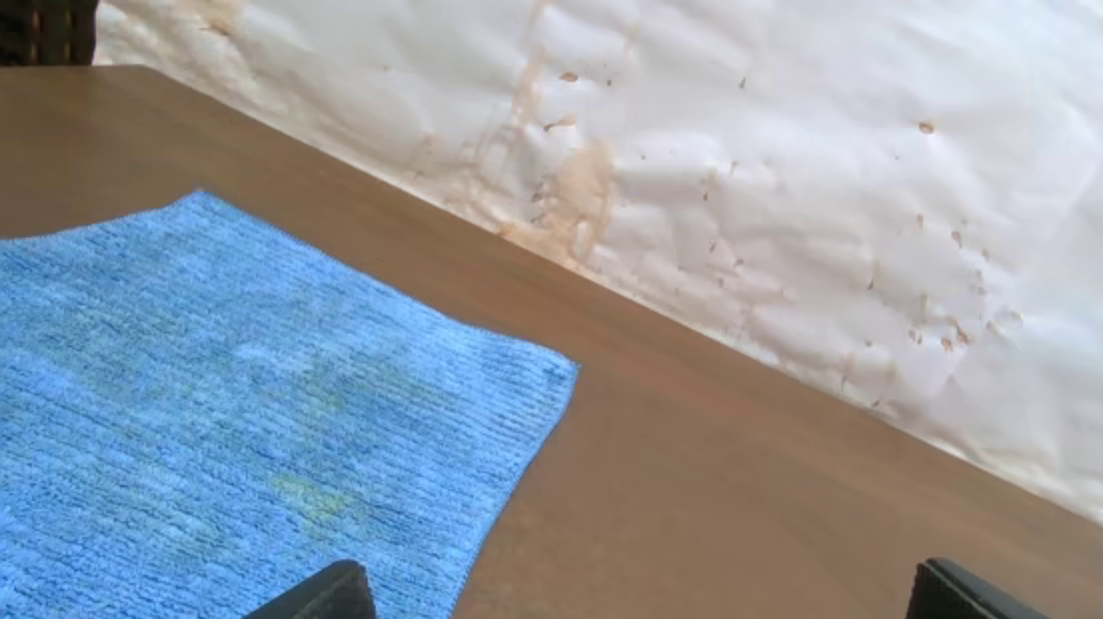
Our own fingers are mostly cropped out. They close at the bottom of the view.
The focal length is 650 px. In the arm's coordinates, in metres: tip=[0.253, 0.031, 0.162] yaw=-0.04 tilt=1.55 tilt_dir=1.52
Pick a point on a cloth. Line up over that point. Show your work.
Cloth: pixel (220, 432)
Spot straight below the gripper: below the image
Gap right in the image ≈ -0.145 m
Gap up in the image ≈ 0.168 m
Image right, in the arm's axes = (cos(yaw), sin(yaw)) = (cos(-0.04), sin(-0.04)) = (0.999, -0.040)
Image up, in the arm's axes = (-sin(yaw), cos(yaw)) = (0.040, 0.999)
Move = gap right × image right + gap up × image up = -0.145 × (0.999, -0.040) + 0.168 × (0.040, 0.999) = (-0.138, 0.174) m
New position = tip + move = (0.253, 0.031) + (-0.138, 0.174) = (0.115, 0.205) m
Distance to move = √((-0.138)² + 0.174²) = 0.222 m
Lined up before moving (within 0.02 m)? 0.222 ≥ 0.02, so no
